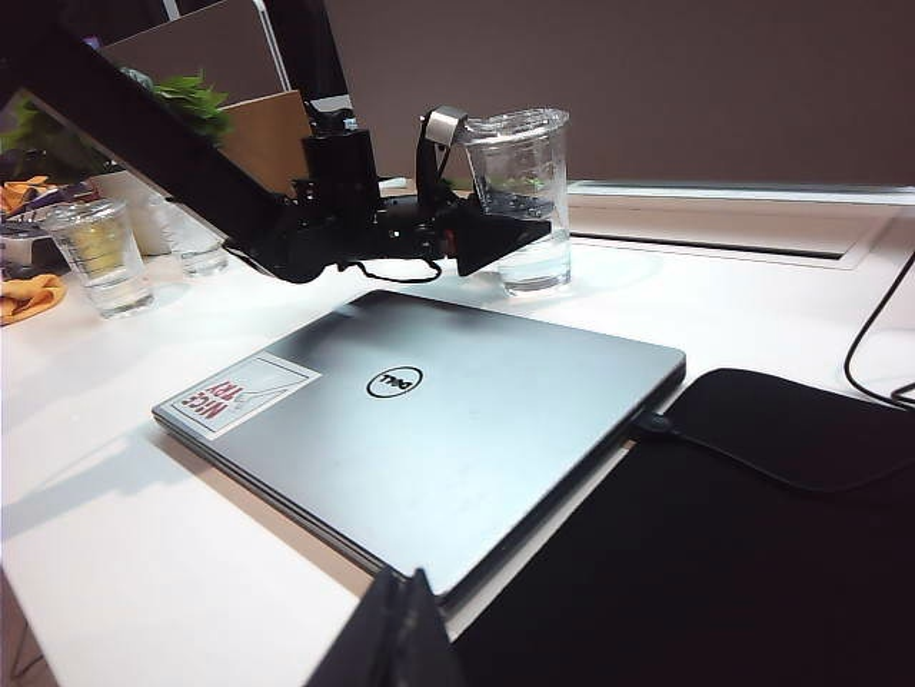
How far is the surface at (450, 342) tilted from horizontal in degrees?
0
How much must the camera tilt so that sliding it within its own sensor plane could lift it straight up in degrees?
26
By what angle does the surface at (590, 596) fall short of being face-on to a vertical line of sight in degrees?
1
